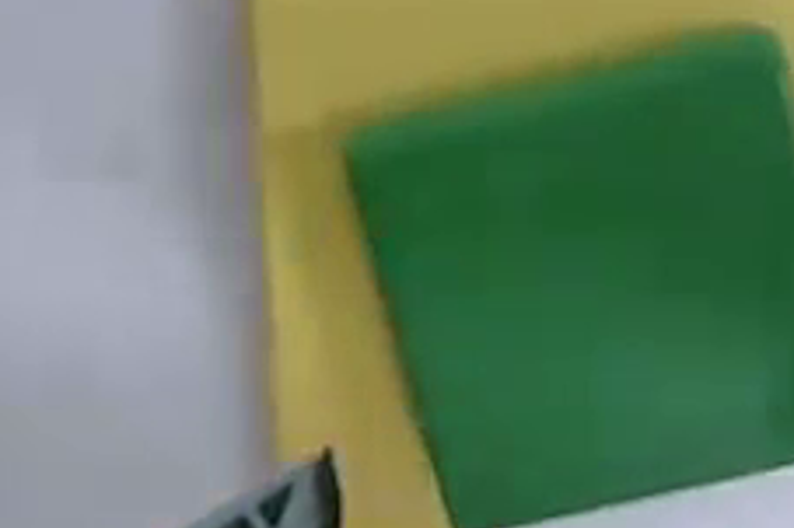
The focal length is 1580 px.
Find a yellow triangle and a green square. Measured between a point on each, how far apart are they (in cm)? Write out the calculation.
Yellow triangle: pixel (466, 8), depth ≈ 13.5 cm
Green square: pixel (603, 270), depth ≈ 13.8 cm
Offset in the image plane ≈ 2.6 cm
Depth offset = 13.8 - 13.5 = 0.3 cm
Total distance = √(offset in the image plane² + depth offset²) = √(2.6² + 0.3²) = 2.6 cm
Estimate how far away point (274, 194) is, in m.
0.142
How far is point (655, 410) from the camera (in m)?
0.142
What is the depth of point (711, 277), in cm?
13.8
